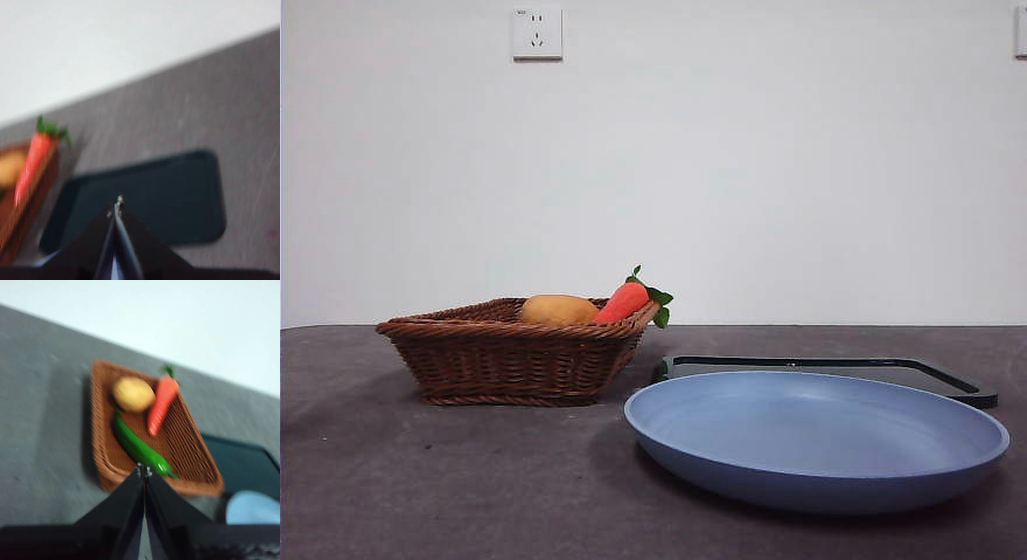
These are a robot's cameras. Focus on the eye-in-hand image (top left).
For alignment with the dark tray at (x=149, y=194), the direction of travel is right.
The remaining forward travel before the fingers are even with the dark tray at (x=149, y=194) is 27 cm.
